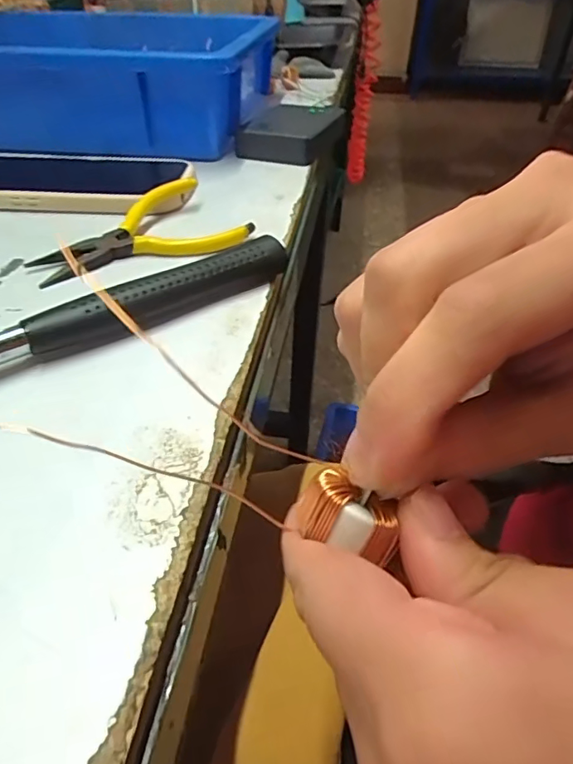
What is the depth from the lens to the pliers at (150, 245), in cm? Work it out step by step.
Edge pixels: (32, 267), (251, 223)
True span parallel to the image plane ~ 13.2 cm
Span in pixels = sqrt((251 - 32)**2 + (267 - 223)**2) = 223 px
Focal length ~ 510 px
Depth = focal length * true span / span in pixels = 510 * 13.2 / 223 = 30.2 cm
